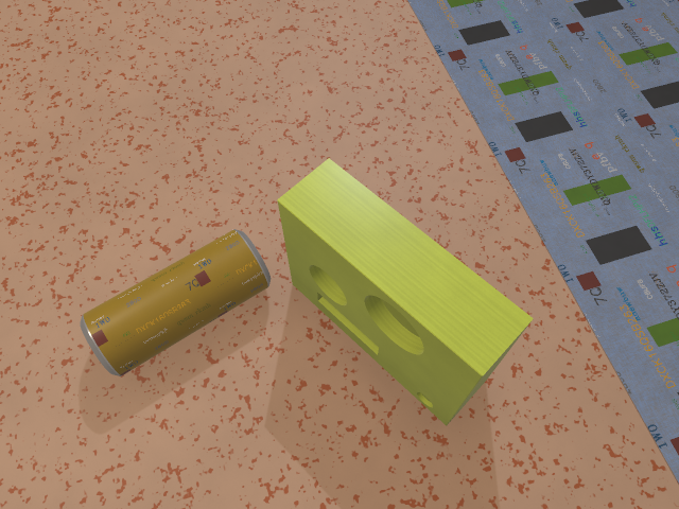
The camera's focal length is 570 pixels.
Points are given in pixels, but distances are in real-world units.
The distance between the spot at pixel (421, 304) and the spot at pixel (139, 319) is 20.2cm.
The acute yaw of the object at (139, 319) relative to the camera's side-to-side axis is 35°.
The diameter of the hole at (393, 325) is 4.9cm.
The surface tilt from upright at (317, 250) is 0°.
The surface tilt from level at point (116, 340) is 33°.
